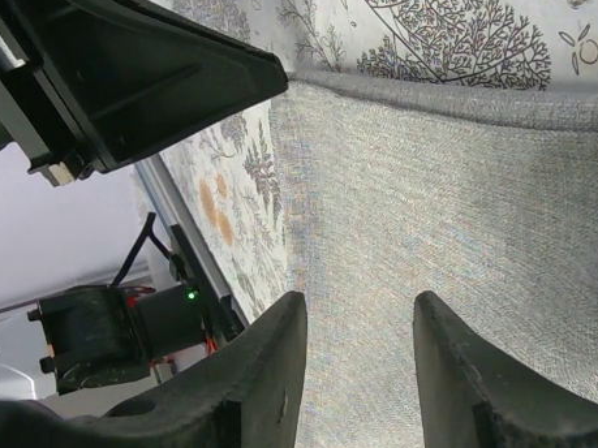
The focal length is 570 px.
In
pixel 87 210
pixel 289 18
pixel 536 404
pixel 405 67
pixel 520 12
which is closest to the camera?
pixel 536 404

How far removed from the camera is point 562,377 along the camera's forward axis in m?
0.15

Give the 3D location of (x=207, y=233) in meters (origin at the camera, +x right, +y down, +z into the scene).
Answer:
(-0.079, 0.009, 0.510)

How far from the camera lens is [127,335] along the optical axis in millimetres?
512

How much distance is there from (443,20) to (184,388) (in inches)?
5.26

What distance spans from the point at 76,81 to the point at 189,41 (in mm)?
45

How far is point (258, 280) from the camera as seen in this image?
0.41 m

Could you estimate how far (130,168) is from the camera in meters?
0.80

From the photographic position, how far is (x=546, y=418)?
0.06m

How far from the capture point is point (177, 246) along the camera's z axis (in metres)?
0.60

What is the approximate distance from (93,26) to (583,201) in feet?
0.61

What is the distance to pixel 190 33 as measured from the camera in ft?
0.76

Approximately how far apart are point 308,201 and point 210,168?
0.19 metres

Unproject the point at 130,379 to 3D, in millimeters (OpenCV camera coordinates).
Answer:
(-151, 141, 528)

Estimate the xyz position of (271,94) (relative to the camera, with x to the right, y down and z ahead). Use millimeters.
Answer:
(-11, -55, 244)

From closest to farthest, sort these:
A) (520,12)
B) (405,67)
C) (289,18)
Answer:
(520,12) < (405,67) < (289,18)

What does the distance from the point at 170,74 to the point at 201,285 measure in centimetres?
34.6

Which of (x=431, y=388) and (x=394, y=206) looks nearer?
(x=431, y=388)

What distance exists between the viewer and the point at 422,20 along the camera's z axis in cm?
17.5

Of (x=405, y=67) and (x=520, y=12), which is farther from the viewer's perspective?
(x=405, y=67)

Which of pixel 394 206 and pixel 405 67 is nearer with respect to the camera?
pixel 405 67

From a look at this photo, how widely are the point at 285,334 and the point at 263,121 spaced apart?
0.22m

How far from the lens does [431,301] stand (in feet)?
0.41
